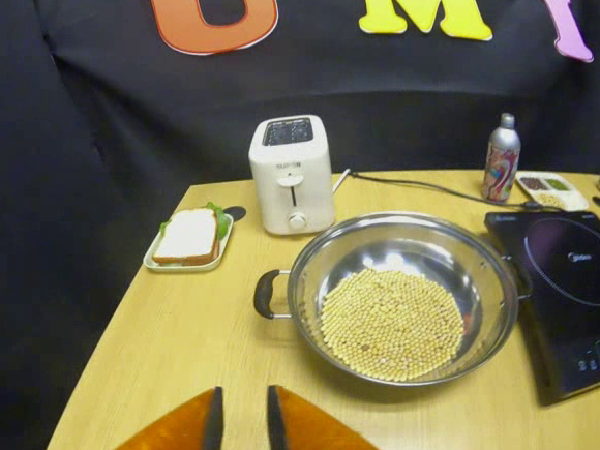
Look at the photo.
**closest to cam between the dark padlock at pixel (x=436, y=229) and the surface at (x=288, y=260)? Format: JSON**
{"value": null}

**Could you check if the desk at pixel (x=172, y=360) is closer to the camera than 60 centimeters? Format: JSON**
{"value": true}

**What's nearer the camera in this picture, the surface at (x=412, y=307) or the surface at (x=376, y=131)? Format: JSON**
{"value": "surface at (x=412, y=307)"}

